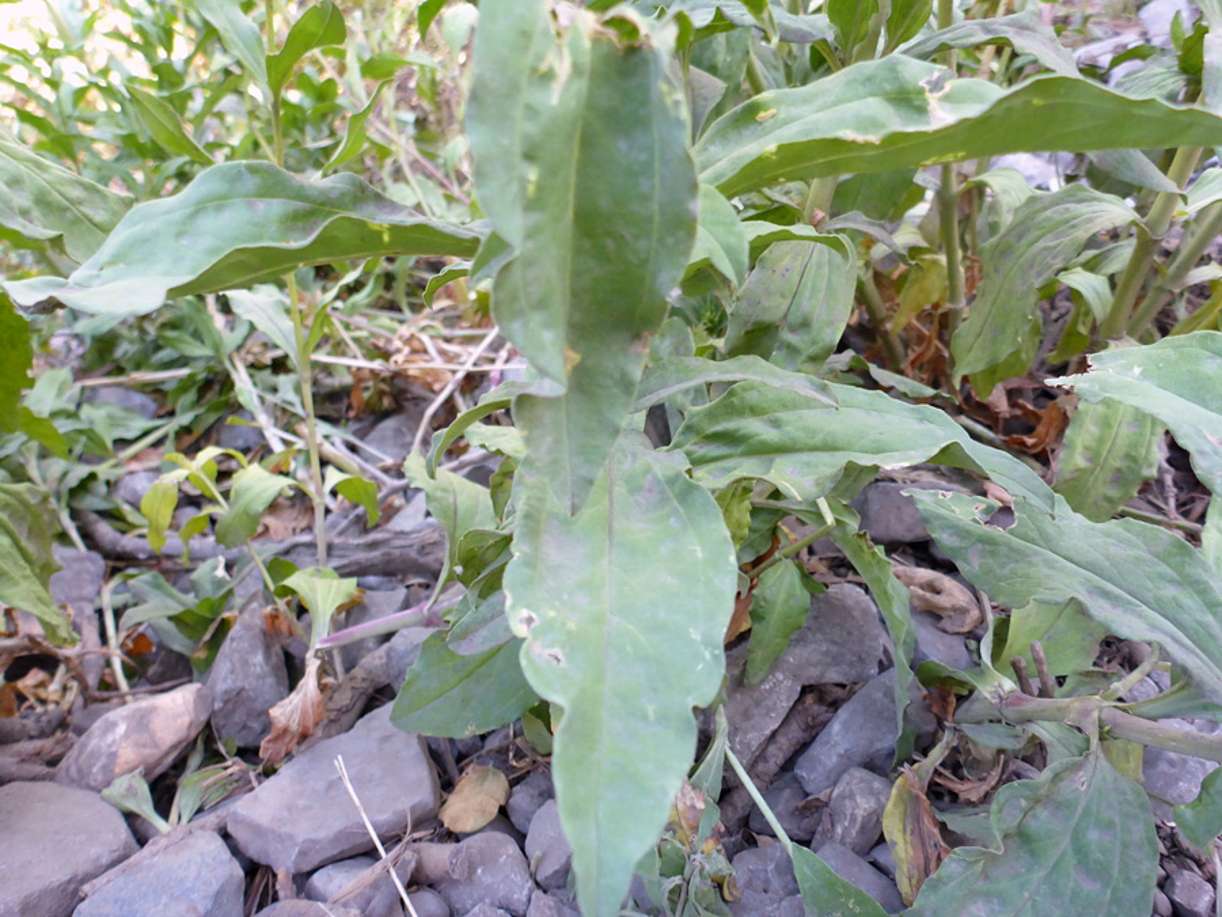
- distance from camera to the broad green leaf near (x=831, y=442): 8.8 inches
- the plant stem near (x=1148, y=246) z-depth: 12.0 inches
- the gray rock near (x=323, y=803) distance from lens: 10.8 inches
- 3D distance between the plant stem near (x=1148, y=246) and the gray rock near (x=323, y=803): 12.0 inches
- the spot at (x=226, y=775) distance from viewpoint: 11.8 inches
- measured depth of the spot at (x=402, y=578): 14.6 inches
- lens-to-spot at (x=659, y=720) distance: 6.6 inches
